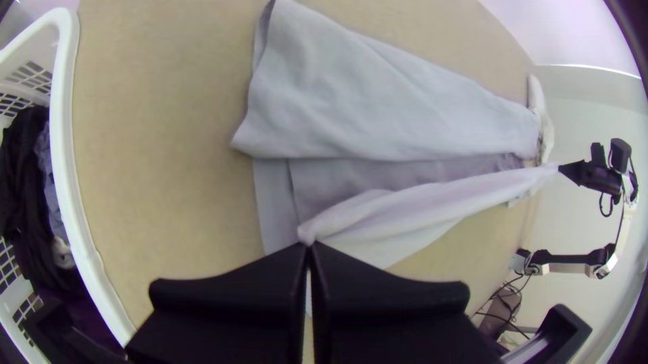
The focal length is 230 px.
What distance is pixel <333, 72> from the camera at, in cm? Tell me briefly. I'd estimate 16.0 cm.
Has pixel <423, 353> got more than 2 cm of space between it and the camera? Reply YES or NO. YES.
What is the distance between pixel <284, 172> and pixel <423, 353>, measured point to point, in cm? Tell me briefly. It comes to 15.6 cm.
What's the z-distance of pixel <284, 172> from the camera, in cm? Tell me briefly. Pixel <284, 172> sits about 17.5 cm away.
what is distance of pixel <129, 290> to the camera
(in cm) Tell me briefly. Estimated at 14.3 cm.
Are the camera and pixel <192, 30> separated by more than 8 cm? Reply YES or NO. YES.
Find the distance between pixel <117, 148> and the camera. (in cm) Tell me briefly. Depth: 12.5 cm.
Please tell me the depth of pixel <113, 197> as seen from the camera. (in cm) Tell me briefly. It's roughly 12.9 cm from the lens.
